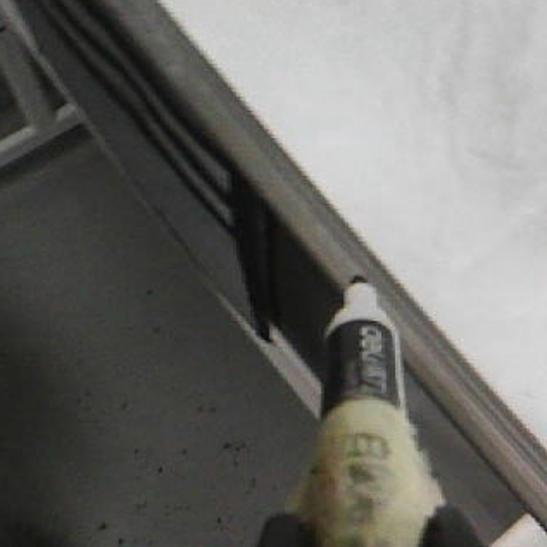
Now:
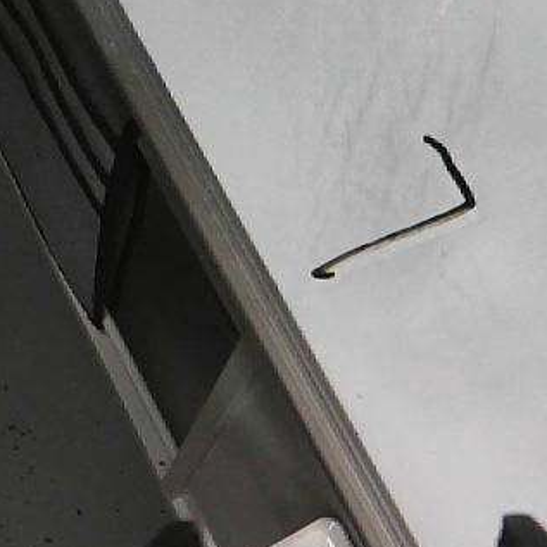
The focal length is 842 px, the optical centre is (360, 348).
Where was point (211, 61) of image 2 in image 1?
[278, 51]
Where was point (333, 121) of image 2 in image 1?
[427, 79]
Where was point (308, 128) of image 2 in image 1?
[399, 96]
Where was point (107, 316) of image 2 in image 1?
[273, 328]
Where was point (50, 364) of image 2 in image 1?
[247, 378]
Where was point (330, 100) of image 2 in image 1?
[417, 56]
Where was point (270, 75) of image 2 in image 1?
[343, 47]
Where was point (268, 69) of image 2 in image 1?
[340, 41]
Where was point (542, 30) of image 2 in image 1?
out of view
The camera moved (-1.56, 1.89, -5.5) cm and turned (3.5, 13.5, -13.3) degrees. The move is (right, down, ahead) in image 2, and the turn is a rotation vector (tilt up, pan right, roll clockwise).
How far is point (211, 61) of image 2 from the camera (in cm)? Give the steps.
In image 1: (278, 51)
Lens distortion: small
Without the rotation = (278, 51) rotated by (-3.5, -13.5, 13.3) degrees = (143, 62)
Shift in x = 143 − 211 = -68 px
Pixels from centre = 143 − 360 = -217 px
Depth = (focal length × move right − pixels from centre × move ahead) ÷ shift = (842 × (-1.56) − (-217) × (-5.5)) ÷ (-68) = (-1313.52 − 1193.5) ÷ (-68) = -2507.02 ÷ (-68) = 36.9 cm
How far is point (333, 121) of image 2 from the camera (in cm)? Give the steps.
In image 1: (427, 79)
Lens distortion: small
Without the rotation = (427, 79) rotated by (-3.5, -13.5, 13.3) degrees = (283, 134)
Shift in x = 283 − 333 = -50 px
Pixels from centre = 283 − 360 = -77 px
Depth = (focal length × move right − pixels from centre × move ahead) ÷ shift = (842 × (-1.56) − (-77) × (-5.5)) ÷ (-50) = (-1313.52 − 423.5) ÷ (-50) = -1737.02 ÷ (-50) = 34.7 cm
